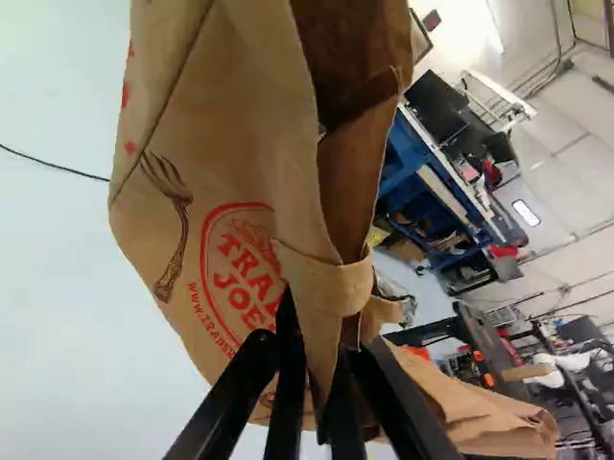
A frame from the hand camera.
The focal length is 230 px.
I want to know how far the folded strap at (336,282) is from the camera. I need it in inches. Around 3.2 inches
I want to know how far the surface at (64,56) is from the camera. I need it in inches. Around 42.0 inches
I want to know how far the surface at (159,149) is from the camera. I need it in inches. Around 4.3 inches
I want to know how far the surface at (180,378) is from the camera. I need it in inches. Around 30.7 inches
I want to know how far the surface at (61,84) is from the camera. I need it in inches. Around 39.0 inches
